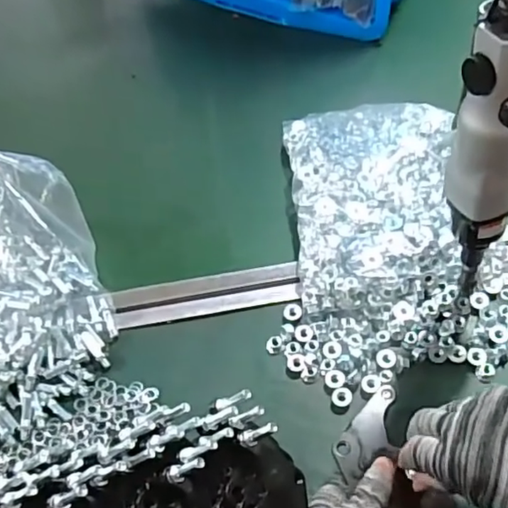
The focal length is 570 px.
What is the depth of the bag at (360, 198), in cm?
55.4
